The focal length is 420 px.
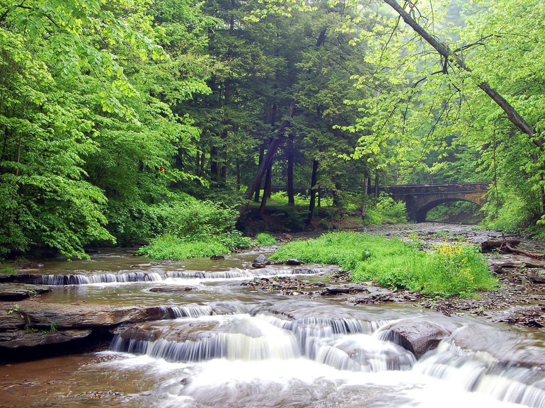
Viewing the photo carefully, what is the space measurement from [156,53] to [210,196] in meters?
18.0

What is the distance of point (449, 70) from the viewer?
13773 mm

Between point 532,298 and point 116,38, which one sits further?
point 532,298

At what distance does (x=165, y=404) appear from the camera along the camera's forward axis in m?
5.48

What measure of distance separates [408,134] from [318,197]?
70.6 feet

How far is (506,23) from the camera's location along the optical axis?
43.2ft

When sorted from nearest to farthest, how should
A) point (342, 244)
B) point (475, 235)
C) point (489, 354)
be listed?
1. point (489, 354)
2. point (342, 244)
3. point (475, 235)

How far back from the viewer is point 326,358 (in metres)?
7.07

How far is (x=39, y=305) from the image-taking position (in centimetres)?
799

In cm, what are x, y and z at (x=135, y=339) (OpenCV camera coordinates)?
(-250, 247, 760)

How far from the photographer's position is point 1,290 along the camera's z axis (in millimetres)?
8602

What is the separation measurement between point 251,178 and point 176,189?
48.3 ft

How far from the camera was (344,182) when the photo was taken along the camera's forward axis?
27.2 metres

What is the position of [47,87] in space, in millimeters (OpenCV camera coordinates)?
(-6699, -3460, 12383)

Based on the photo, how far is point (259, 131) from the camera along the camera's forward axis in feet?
91.8

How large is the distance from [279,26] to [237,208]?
43.4 feet

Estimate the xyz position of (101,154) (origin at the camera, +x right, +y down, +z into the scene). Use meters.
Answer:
(-6.57, -1.92, 16.02)

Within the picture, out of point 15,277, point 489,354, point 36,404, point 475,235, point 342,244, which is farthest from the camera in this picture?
point 475,235

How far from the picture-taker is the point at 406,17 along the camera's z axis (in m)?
11.1

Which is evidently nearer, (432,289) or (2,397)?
(2,397)

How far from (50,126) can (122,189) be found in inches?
236

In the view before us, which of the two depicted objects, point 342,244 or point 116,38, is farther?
point 342,244

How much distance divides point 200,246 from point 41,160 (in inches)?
317
